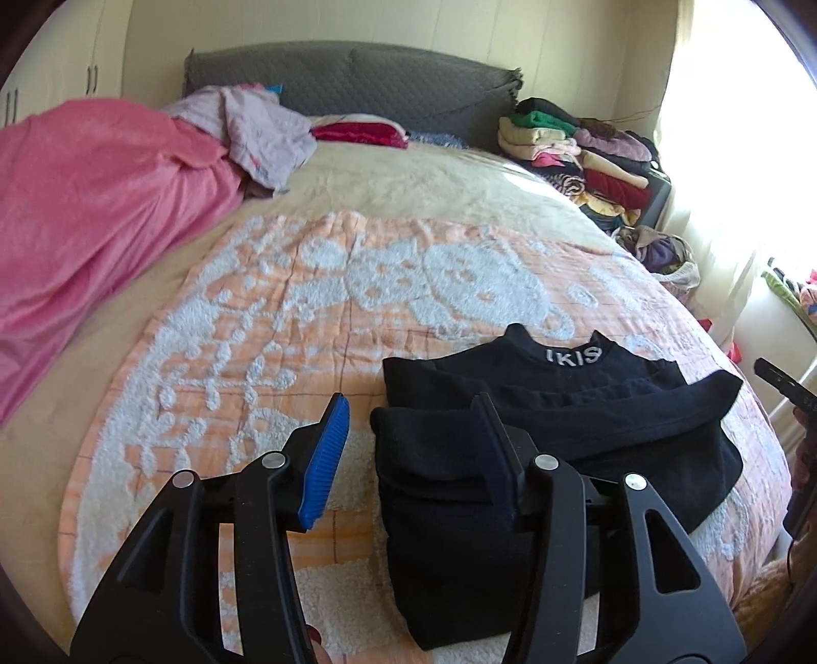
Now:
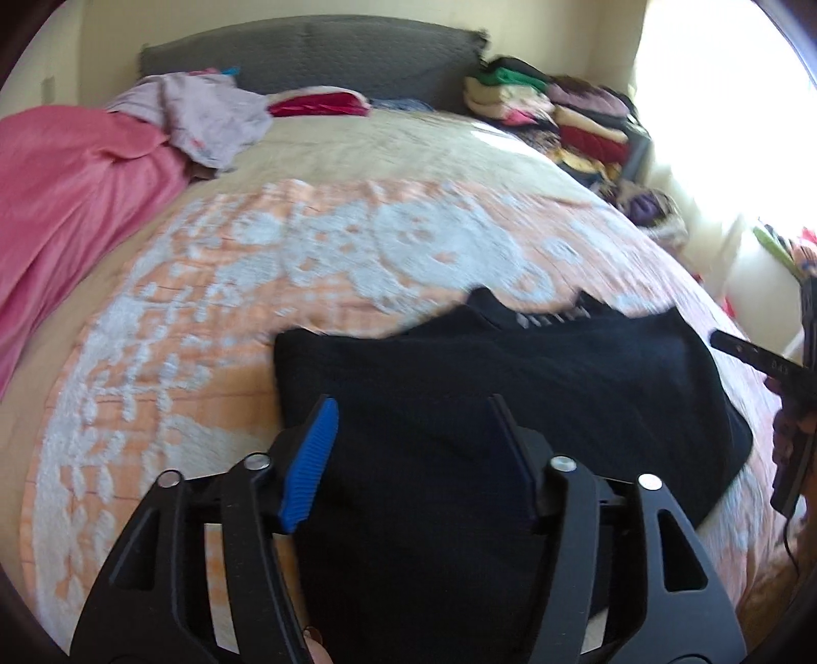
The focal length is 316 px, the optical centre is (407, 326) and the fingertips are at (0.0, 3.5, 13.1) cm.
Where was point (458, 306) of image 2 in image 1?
[497, 337]
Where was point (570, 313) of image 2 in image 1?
[586, 350]
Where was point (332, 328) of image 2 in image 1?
[400, 348]
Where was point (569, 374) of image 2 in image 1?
[586, 403]
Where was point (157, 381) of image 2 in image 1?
[243, 378]
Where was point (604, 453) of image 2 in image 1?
[614, 471]
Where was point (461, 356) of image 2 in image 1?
[503, 377]
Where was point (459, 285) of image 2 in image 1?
[498, 321]
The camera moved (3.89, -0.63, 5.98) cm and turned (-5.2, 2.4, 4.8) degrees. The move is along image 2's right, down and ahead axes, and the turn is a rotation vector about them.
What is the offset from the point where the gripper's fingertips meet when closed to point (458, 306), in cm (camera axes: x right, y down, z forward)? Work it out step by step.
Match in image 1: (497, 337)
Lens distortion: too large to triangulate
Depth ≈ 24.6 cm
Right of the camera = (x − centre x) × depth ÷ focal length = (458 − 407) × 24.6 ÷ 316 = 4.0 cm
Down from the camera = (y − centre y) × depth ÷ focal length = (306 − 326) × 24.6 ÷ 316 = -1.6 cm
Offset = (right, down, depth) − fingertips = (4.0, -1.6, 24.6) − (0.0, 3.5, 13.1) = (4.0, -5.1, 11.5) cm
Between the fingers? no
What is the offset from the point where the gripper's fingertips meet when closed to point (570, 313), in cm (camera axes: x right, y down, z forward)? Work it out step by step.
Match in image 1: (586, 350)
Lens distortion: too large to triangulate
Depth ≈ 26.8 cm
Right of the camera ≈ 15.2 cm
Down from the camera ≈ -1.2 cm
Offset = (right, down, depth) − fingertips = (15.2, -1.2, 26.8) − (0.0, 3.5, 13.1) = (15.2, -4.7, 13.7) cm
Between the fingers? no
